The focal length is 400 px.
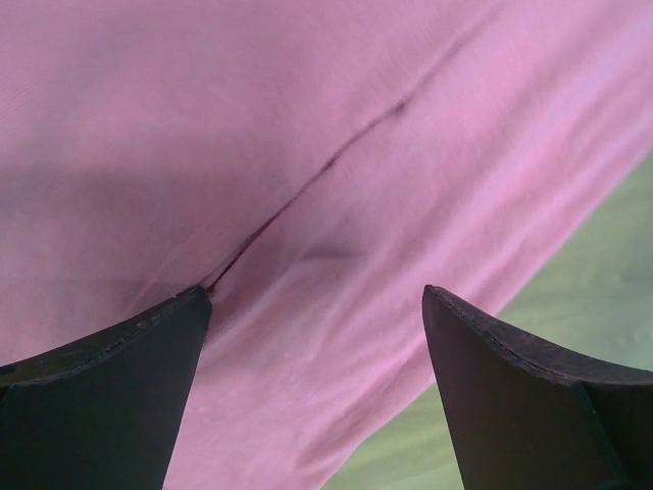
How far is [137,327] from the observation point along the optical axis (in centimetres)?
10.2

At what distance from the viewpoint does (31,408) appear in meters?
0.062

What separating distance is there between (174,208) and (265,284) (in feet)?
0.144

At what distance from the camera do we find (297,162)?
0.143 m

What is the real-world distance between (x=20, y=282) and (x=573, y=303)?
11.68 inches

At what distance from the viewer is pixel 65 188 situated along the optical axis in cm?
11.7

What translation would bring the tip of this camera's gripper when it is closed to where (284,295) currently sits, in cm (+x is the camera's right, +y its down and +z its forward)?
(-1.2, 0.2, 1.1)

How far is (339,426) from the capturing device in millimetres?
217

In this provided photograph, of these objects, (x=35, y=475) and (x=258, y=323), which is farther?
(x=258, y=323)

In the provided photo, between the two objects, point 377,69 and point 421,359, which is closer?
point 377,69

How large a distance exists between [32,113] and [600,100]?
228 mm

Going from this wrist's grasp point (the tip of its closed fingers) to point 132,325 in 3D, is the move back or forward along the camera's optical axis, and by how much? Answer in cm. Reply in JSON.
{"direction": "back", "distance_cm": 4.6}

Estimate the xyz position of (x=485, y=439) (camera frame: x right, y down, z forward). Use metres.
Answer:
(0.036, 0.044, 0.092)

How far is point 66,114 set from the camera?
0.109 m

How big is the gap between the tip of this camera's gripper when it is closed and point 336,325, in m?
0.033

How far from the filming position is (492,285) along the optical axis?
0.219 m

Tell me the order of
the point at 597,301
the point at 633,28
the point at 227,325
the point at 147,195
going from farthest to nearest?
1. the point at 597,301
2. the point at 633,28
3. the point at 227,325
4. the point at 147,195

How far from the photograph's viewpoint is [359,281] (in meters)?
0.171

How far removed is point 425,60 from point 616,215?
0.575ft

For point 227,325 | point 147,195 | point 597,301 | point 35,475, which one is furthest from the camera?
point 597,301

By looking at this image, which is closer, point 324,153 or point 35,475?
point 35,475

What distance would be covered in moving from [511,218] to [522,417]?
0.148 m

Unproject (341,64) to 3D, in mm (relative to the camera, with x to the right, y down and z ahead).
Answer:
(4, -62, 133)

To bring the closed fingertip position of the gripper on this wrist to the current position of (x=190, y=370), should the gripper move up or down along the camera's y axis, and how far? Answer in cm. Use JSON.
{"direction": "down", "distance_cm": 2.3}

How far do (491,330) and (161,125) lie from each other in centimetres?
10.9

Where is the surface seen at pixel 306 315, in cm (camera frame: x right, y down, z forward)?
(-1.0, 2.7, 16.9)

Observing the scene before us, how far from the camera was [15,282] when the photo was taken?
12.2cm
